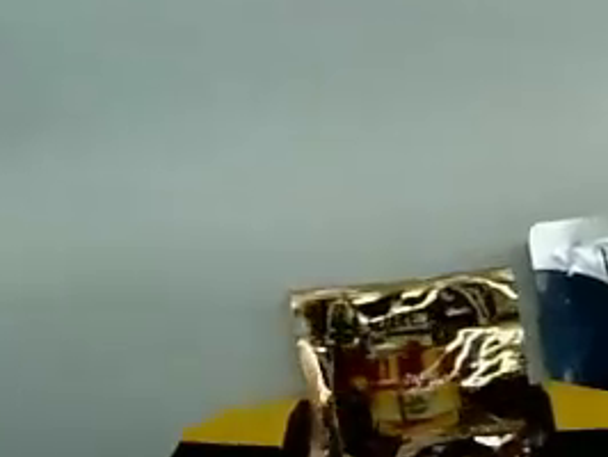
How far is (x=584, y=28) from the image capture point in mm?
150

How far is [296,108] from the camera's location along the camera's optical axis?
154 millimetres

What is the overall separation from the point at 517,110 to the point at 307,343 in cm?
10.0

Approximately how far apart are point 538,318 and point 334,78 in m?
0.100

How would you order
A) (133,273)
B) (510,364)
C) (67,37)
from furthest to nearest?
(67,37) → (133,273) → (510,364)

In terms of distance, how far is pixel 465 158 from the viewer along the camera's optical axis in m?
0.143

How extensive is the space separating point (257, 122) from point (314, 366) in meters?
0.078

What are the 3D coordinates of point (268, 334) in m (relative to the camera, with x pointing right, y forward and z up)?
(-0.011, 0.137, -0.030)

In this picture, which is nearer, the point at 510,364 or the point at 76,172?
the point at 510,364

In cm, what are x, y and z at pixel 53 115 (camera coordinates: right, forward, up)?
(-9.9, 16.6, 4.0)

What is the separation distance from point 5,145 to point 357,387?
0.158 m

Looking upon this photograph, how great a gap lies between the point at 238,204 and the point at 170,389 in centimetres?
6.0

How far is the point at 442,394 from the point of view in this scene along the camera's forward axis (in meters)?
0.122

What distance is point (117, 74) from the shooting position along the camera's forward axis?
0.167 m

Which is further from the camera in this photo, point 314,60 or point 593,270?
point 314,60

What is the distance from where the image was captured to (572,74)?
0.146 m

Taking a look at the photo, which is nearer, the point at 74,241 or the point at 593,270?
the point at 593,270

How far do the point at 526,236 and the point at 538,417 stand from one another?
0.227 feet

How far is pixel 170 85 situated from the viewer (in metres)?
0.163

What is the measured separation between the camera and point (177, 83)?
0.163 metres

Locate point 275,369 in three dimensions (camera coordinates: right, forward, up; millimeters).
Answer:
(-9, 134, -40)

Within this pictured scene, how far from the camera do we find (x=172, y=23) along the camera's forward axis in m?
0.170

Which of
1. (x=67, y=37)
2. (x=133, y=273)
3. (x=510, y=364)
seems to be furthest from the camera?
(x=67, y=37)
